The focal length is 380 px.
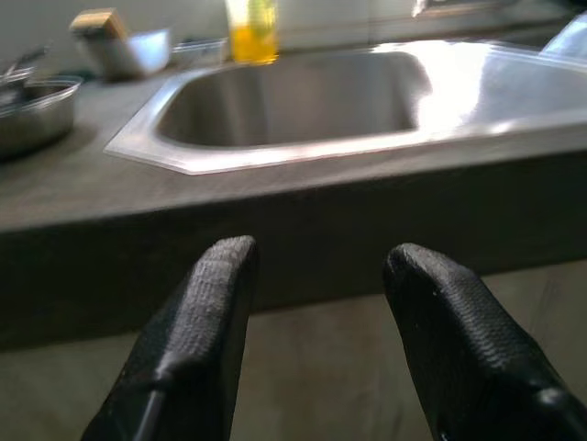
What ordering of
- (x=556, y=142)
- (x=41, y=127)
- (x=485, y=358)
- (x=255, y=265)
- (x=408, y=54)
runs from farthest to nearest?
(x=408, y=54) → (x=41, y=127) → (x=556, y=142) → (x=255, y=265) → (x=485, y=358)

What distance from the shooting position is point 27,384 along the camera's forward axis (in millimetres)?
244

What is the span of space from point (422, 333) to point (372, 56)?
2.043 feet

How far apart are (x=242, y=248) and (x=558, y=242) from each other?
0.196 metres

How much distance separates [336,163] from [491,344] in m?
0.149

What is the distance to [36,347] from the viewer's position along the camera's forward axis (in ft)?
0.674

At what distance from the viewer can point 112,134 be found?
299 millimetres

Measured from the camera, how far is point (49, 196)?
0.204 m

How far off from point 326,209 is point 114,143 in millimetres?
188

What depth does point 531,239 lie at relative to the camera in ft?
0.662

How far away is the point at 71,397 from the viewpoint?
0.258 meters

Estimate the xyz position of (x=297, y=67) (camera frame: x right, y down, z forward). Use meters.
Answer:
(0.002, -0.253, 0.618)

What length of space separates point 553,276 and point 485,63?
39.5cm

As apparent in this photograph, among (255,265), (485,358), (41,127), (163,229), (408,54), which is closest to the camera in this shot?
(485,358)

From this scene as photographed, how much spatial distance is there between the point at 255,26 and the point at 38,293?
519 millimetres

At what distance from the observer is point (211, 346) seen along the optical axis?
0.197 feet

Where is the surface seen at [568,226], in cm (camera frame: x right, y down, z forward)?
(14.7, 0.3, 20.0)

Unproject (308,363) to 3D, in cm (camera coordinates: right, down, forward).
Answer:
(0.9, 10.1, 26.4)

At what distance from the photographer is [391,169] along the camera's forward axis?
185 mm

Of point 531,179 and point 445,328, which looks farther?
point 531,179

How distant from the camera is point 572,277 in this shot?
0.783 feet

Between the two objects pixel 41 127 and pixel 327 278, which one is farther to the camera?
pixel 41 127

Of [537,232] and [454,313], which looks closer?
[454,313]
